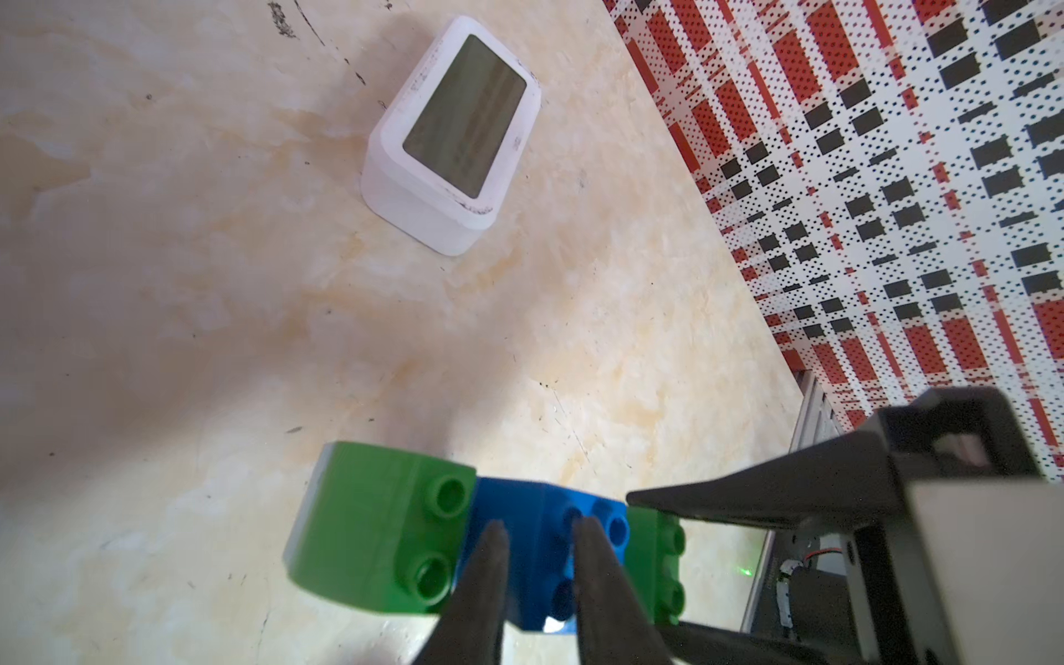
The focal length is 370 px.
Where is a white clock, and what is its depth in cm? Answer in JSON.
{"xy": [449, 137], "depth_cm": 21.4}
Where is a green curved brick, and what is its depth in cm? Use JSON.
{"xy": [378, 532], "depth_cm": 8.5}
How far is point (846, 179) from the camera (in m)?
0.425
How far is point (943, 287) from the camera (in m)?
0.420
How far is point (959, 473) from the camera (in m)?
0.094
